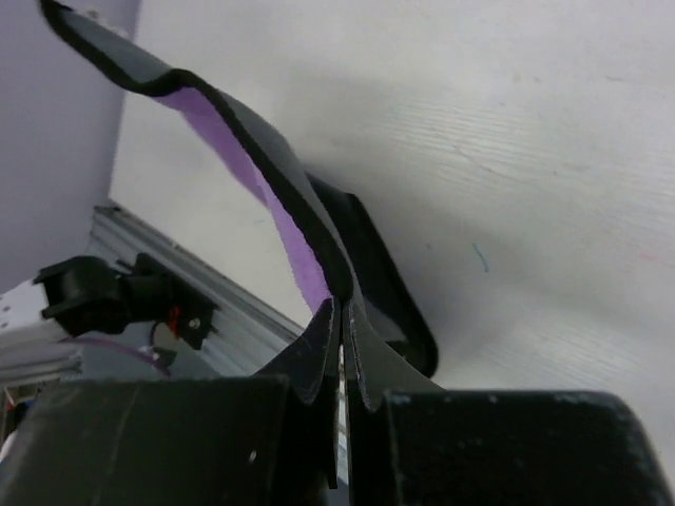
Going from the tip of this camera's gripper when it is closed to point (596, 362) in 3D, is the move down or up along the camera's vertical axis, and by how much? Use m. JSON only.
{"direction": "down", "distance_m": 0.049}

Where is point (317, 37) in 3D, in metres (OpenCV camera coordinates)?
(-0.029, -0.227, 0.420)

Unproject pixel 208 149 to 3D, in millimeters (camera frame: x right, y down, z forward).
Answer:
(-178, -143, 536)

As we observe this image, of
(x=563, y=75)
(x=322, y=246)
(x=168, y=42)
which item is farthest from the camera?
(x=168, y=42)

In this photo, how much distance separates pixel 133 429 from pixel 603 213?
0.300 m

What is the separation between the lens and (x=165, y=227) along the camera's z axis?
1.977 ft

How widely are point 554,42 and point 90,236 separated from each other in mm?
786

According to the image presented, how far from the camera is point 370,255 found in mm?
365

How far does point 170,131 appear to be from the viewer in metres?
0.595

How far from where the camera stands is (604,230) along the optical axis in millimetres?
265

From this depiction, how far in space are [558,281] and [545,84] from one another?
0.453 feet

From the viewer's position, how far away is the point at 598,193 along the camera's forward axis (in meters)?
0.268

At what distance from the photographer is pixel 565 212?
0.917 ft

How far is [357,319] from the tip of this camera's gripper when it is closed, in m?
0.031

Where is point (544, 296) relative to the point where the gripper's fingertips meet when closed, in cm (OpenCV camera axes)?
(14.0, 0.8, 13.9)

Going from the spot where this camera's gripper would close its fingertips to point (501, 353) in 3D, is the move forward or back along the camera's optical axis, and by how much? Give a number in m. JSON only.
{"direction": "forward", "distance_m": 0.157}

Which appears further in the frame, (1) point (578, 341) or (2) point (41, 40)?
(2) point (41, 40)

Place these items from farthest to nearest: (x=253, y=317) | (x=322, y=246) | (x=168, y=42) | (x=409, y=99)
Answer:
(x=168, y=42), (x=253, y=317), (x=409, y=99), (x=322, y=246)

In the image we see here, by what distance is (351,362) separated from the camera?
91mm

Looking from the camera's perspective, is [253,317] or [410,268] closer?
[410,268]

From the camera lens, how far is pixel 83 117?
68.5cm

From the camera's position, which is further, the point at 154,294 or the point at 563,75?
the point at 154,294

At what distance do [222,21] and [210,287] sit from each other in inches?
13.30

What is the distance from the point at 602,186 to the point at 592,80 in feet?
0.231

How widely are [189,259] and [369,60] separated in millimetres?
352

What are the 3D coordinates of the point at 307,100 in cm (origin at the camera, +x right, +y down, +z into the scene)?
(-4.0, -16.5, 42.8)

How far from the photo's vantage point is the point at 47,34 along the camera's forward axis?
61.4 cm
